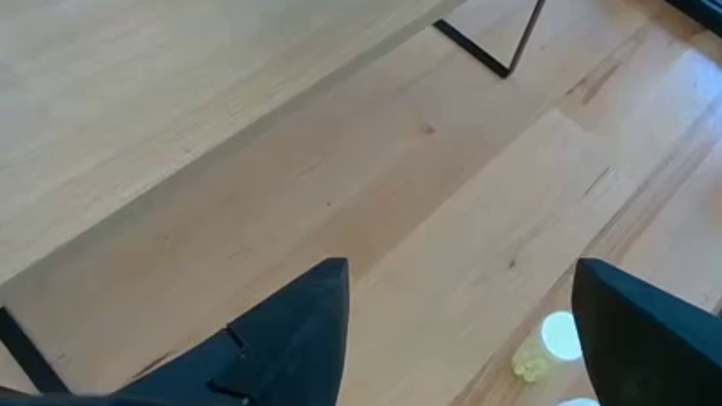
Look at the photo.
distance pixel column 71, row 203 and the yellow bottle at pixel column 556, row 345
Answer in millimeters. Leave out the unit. 236
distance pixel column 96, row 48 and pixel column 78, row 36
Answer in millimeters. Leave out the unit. 11
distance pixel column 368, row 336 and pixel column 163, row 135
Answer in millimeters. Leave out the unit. 179
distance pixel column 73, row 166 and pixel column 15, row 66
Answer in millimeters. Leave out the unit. 61
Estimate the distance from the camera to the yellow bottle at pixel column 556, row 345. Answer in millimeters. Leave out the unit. 296
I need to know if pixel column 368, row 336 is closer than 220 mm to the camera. No
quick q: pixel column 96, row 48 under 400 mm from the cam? Yes
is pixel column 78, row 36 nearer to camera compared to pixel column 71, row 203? No
